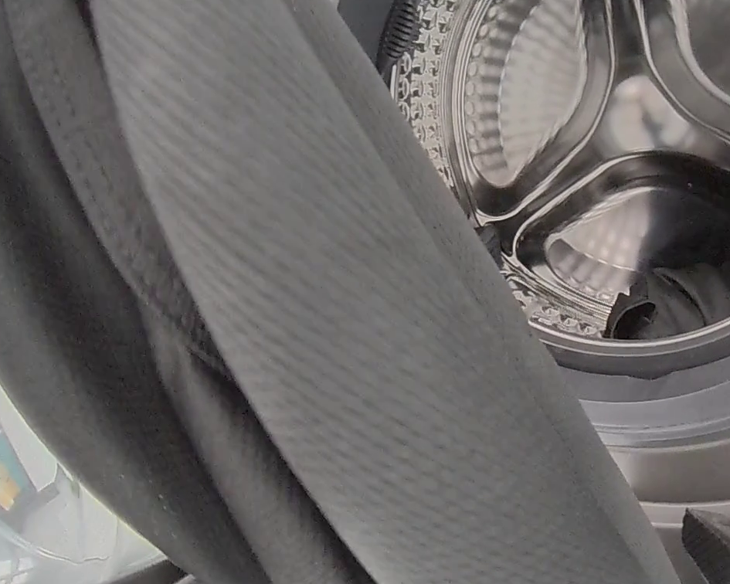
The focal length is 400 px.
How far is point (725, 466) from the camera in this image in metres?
0.135

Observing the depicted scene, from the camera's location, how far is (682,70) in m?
0.275

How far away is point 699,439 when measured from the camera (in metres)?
0.142

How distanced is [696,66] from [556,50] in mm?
156

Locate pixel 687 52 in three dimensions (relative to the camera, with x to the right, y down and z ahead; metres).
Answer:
(0.288, -0.241, 0.267)

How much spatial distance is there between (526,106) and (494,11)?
12.8 centimetres

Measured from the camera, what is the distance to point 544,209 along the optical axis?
46.0 cm

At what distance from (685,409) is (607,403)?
43mm

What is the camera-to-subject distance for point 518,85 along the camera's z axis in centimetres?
42.9

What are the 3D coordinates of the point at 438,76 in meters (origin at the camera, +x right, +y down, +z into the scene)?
(0.081, -0.276, 0.475)

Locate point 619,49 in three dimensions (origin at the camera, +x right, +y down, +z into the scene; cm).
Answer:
(23.7, -25.4, 31.3)

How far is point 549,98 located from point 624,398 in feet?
1.200

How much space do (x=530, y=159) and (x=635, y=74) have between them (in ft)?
0.534

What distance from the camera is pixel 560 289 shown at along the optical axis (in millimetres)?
477

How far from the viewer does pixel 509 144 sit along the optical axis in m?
0.467

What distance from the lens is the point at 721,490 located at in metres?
0.140

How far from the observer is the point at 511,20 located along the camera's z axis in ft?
1.337
